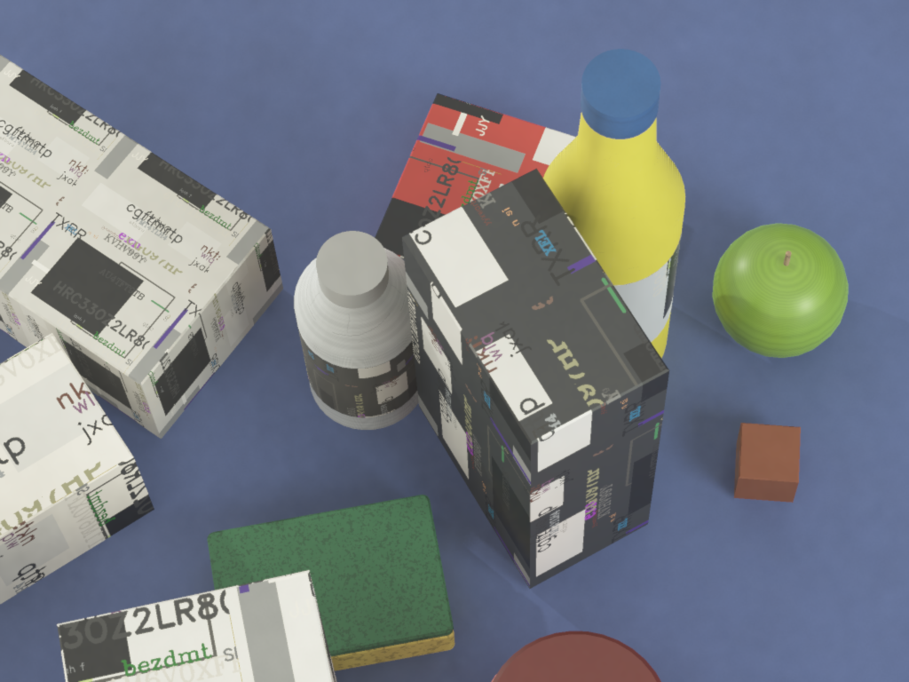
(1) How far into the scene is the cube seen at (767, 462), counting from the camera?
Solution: Approx. 1.075 m.
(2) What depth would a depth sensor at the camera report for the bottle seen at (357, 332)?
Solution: Approx. 1.032 m.
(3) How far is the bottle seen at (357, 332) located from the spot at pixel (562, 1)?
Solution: Approx. 0.257 m.
